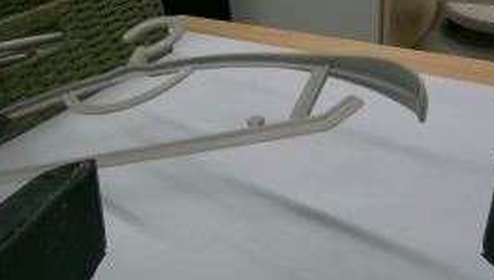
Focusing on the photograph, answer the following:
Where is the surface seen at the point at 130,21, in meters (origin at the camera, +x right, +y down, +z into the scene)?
(-0.153, -0.155, 0.543)

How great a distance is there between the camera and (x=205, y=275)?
0.906 feet

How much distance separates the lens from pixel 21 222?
6.6 centimetres

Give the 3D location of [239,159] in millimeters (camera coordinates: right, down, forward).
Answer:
(-7, 17, 375)

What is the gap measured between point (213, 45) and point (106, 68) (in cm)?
15.5

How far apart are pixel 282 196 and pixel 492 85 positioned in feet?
0.858

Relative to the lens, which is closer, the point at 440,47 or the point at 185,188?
the point at 185,188

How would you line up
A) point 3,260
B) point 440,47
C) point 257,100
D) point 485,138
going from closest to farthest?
1. point 3,260
2. point 485,138
3. point 257,100
4. point 440,47

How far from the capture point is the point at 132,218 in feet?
1.091

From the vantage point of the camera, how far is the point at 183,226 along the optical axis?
0.317m

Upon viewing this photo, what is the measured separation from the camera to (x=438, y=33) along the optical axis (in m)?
1.872

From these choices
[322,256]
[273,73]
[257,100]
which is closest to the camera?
[322,256]

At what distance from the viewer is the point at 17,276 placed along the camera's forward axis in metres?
0.064

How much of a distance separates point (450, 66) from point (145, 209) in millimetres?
367

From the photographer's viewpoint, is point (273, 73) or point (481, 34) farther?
point (481, 34)

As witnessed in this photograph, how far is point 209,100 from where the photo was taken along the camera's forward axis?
0.471 m

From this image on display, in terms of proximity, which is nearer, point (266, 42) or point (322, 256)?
point (322, 256)

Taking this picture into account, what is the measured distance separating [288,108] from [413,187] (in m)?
0.162

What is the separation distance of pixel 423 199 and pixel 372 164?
0.054m

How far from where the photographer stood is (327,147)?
36.8 cm

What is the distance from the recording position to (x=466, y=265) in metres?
0.250

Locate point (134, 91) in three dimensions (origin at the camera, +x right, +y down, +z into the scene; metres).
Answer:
(-0.141, -0.061, 0.518)

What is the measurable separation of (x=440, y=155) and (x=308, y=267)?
155mm
